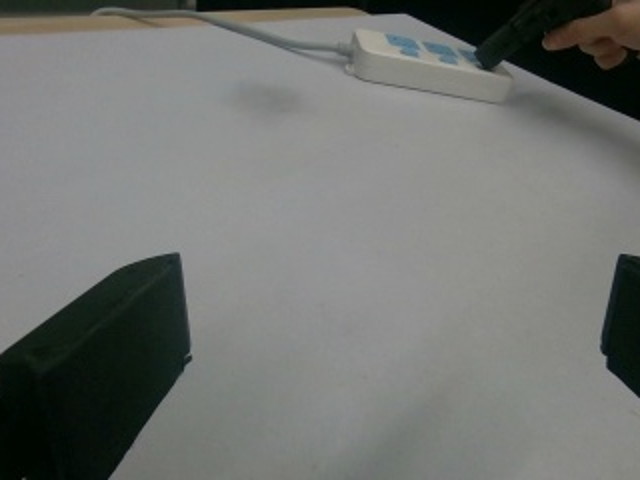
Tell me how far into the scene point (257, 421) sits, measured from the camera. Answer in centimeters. 16.2
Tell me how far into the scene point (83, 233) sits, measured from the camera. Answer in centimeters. 21.6
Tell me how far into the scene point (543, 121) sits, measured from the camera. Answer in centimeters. 43.1
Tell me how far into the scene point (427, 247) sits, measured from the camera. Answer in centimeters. 25.1
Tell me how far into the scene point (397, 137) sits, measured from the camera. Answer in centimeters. 34.5
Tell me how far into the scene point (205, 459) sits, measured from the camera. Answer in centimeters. 15.0
